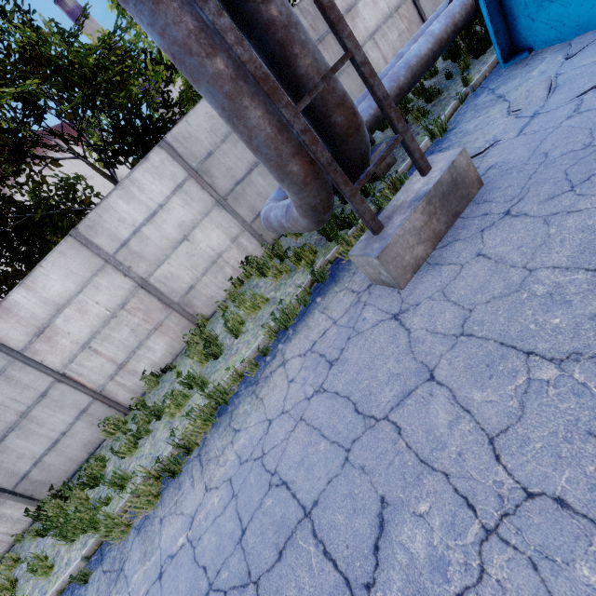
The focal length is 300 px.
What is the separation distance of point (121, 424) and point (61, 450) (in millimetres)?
1669

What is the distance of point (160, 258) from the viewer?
297 inches

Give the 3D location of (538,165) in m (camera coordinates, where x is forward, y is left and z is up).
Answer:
(3.33, -2.69, 1.48)

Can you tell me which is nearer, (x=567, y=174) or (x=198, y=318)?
(x=567, y=174)

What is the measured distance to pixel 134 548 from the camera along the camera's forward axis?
12.9 ft

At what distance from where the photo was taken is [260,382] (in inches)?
174

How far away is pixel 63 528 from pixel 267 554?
4974 mm

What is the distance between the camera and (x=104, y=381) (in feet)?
24.7

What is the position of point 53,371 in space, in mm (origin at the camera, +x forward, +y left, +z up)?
(7012, 5752, -1720)

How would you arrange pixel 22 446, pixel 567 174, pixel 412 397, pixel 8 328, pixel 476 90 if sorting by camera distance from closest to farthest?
pixel 412 397, pixel 567 174, pixel 476 90, pixel 8 328, pixel 22 446

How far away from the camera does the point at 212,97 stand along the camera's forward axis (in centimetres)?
318

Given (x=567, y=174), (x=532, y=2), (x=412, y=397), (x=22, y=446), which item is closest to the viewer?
(x=412, y=397)

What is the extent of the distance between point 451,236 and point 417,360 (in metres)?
1.72

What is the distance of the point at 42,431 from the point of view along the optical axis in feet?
23.6

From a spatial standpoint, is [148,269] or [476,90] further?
[148,269]

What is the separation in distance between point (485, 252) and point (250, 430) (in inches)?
134

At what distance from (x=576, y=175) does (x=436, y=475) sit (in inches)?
122

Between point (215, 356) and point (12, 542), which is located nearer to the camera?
point (215, 356)

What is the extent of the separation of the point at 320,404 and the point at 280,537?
1.21 m

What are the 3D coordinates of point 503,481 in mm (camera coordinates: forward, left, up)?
(1802, -1242, -1112)

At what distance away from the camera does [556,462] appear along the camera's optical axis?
1698 mm

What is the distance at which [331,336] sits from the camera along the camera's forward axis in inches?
155

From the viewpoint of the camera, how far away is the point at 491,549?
165 cm
